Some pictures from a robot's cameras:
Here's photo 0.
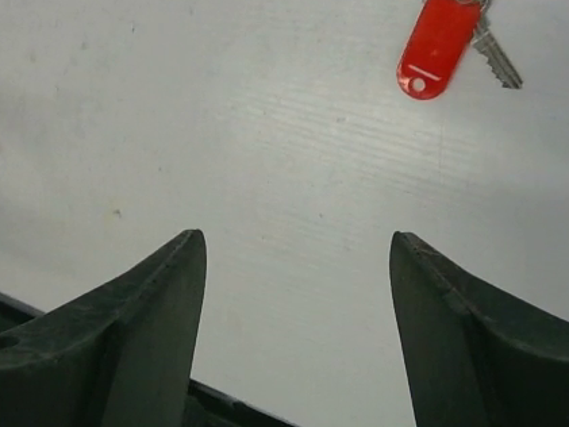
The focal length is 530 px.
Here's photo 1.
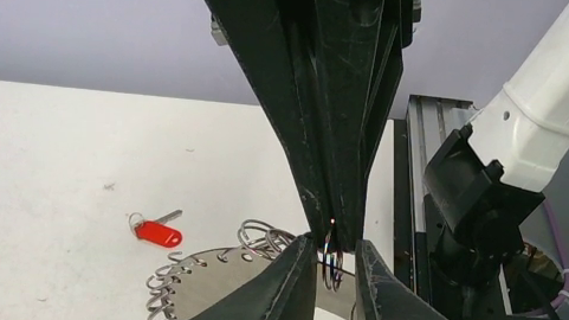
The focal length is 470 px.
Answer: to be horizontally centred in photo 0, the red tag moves left.
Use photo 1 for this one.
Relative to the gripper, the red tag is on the left.
